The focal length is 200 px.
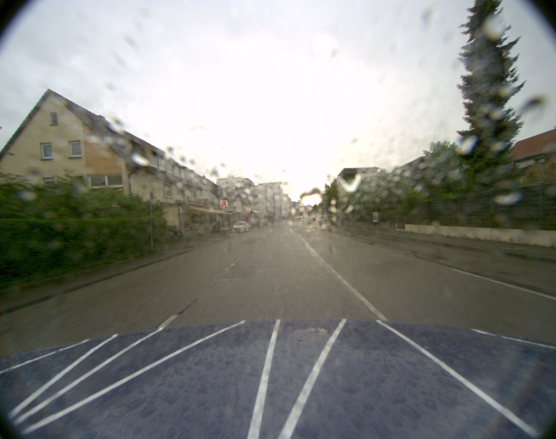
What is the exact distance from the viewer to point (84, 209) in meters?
6.97

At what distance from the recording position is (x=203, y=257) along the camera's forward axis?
9.26 metres

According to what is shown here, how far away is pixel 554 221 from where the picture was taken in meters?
7.55

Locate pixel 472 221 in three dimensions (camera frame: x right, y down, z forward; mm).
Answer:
(10226, -17, 10345)

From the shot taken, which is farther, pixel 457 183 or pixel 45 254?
pixel 457 183

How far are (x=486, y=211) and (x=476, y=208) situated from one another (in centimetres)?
72

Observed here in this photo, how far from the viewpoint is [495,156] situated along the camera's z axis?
37.8ft

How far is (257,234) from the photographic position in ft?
73.6

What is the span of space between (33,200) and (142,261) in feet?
12.6

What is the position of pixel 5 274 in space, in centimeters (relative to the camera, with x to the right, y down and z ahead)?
(-662, 126, 472)

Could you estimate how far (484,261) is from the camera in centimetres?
971

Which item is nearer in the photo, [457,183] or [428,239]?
[428,239]

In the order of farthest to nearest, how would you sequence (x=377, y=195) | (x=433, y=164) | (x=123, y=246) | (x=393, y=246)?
(x=433, y=164), (x=377, y=195), (x=393, y=246), (x=123, y=246)

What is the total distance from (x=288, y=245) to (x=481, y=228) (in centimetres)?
1016

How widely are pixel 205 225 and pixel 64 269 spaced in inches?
737

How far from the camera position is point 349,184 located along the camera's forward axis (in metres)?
68.1

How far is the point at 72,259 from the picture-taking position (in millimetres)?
6023

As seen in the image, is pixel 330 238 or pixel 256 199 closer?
pixel 330 238

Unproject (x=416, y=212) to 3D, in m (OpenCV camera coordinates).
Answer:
(12.84, -0.85, 18.22)

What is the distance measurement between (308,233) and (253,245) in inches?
362

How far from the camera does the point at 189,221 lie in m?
20.4

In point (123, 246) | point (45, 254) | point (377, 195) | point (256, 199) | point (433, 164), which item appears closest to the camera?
point (45, 254)

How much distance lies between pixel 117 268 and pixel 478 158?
20335 millimetres
